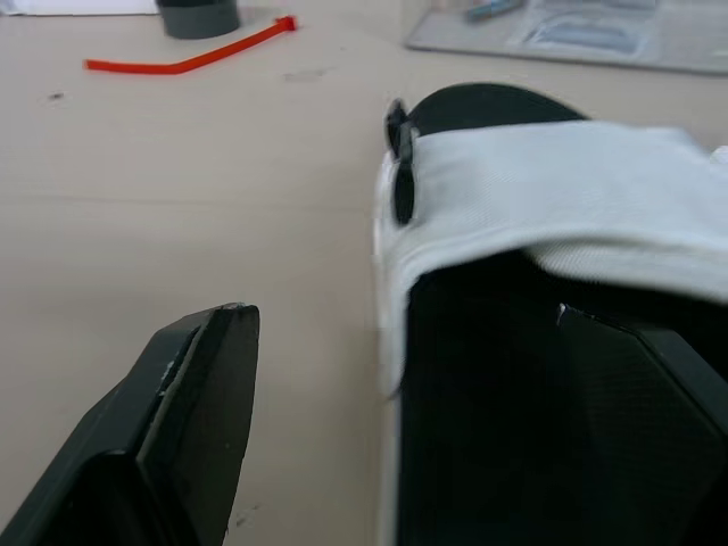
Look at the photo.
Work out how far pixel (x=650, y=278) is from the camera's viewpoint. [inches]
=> 4 inches.
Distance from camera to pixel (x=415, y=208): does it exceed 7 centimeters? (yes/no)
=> Yes.
